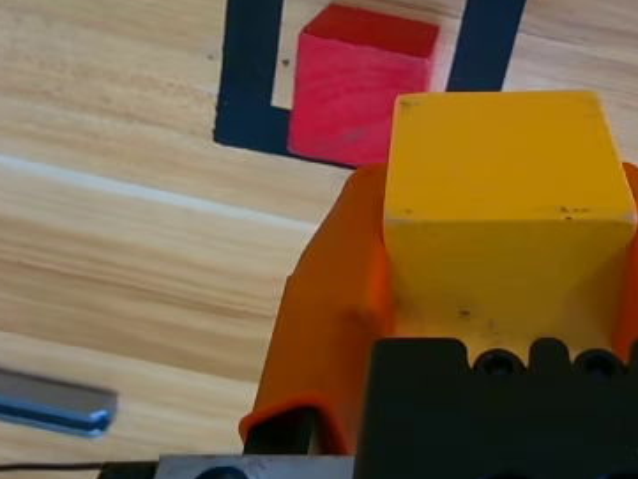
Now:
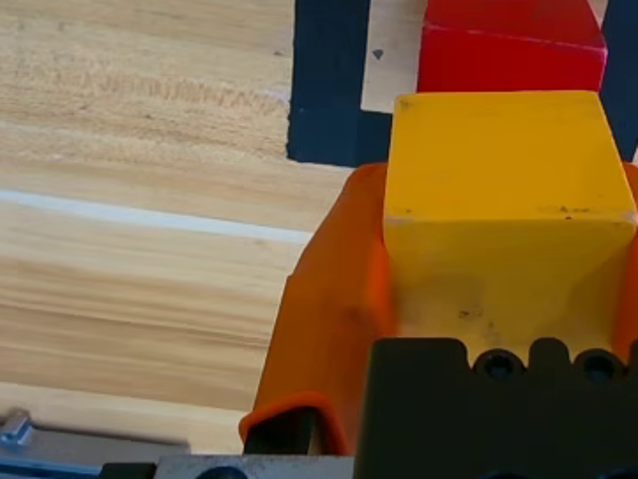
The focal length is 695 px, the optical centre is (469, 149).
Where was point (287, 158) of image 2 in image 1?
[213, 141]
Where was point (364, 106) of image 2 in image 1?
[274, 103]
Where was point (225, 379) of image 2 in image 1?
[148, 332]
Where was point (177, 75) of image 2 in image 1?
[133, 68]
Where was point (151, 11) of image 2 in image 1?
[117, 17]
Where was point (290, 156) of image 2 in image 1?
[216, 139]
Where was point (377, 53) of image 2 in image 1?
[285, 62]
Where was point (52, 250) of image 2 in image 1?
[19, 205]
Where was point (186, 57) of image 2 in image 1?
[140, 54]
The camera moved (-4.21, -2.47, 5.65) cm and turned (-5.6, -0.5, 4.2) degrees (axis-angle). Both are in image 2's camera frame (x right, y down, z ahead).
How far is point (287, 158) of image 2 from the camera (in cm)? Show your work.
Match in image 1: (213, 141)
Lens distortion: small
Corrected for the turn = (213, 141) rotated by (5.6, 0.5, -4.2) degrees = (216, 92)
Shift in x = 216 - 287 = -71 px
Pixels from centre = 216 - 469 = -253 px
Depth = (focal length · move right - pixels from centre · move ahead) / shift = (695 · (-4.21) - (-253) · 5.65) / (-71) = (-2925.95 - (-1429.45)) / (-71) = -1496.5 / (-71) = 21.1 cm
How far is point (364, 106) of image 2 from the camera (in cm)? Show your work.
Match in image 1: (274, 103)
Lens distortion: small
Corrected for the turn = (274, 103) rotated by (5.6, 0.5, -4.2) degrees = (273, 49)
Shift in x = 273 - 364 = -91 px
Pixels from centre = 273 - 469 = -196 px
Depth = (focal length · move right - pixels from centre · move ahead) / shift = (695 · (-4.21) - (-196) · 5.65) / (-91) = (-2925.95 - (-1107.4)) / (-91) = -1818.55 / (-91) = 20.0 cm
